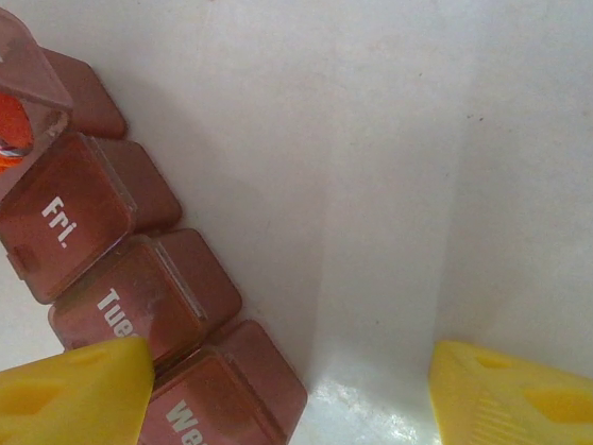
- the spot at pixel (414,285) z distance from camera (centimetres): 10
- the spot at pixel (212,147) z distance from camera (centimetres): 11
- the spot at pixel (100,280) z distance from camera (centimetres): 10
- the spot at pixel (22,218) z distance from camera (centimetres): 10
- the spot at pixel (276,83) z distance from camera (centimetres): 10
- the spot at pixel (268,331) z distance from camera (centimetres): 11
